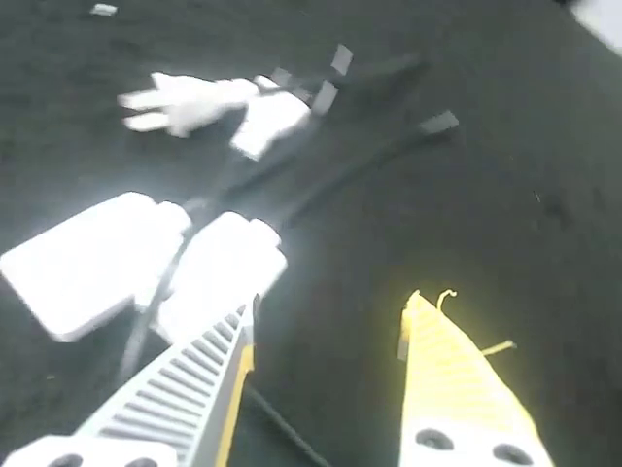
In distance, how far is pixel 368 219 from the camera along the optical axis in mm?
211

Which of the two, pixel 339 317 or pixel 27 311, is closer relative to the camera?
pixel 27 311

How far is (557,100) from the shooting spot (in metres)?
0.294

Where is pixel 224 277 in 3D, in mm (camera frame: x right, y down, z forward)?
(-28, 18, 162)

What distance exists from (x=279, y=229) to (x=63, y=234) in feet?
0.274

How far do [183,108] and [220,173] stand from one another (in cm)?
3.2

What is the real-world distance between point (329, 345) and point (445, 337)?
8.7 cm

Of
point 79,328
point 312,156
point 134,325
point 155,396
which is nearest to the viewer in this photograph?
point 155,396

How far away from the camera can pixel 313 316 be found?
0.609ft

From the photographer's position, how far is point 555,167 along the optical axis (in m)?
0.270

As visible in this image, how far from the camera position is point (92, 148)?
0.593ft

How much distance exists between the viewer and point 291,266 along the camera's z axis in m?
0.190

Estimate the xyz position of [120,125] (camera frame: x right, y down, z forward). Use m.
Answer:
(-0.076, -0.044, 0.188)

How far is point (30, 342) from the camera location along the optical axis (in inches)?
5.93

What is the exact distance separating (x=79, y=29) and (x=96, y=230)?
0.104 metres

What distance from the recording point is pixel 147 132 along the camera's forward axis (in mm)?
191

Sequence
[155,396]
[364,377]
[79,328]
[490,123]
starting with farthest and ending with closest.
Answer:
[490,123], [364,377], [79,328], [155,396]

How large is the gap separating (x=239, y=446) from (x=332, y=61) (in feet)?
0.624

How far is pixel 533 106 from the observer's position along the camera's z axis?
0.928ft

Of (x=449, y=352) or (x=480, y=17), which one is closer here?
(x=449, y=352)

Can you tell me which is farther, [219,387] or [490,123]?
[490,123]

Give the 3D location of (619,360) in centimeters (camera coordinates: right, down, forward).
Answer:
(17.0, 7.0, 23.5)

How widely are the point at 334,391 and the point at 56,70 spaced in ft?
0.578
